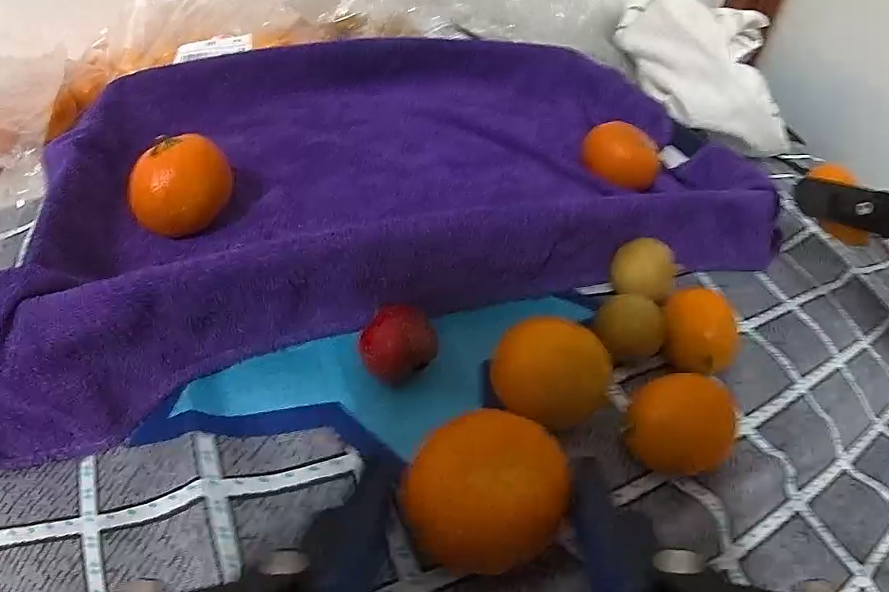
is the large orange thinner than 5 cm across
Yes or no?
Yes.
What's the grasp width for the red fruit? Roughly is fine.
Around 2 cm, I'd say.
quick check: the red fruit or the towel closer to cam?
the red fruit
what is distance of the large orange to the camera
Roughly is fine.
It's about 10 cm away.
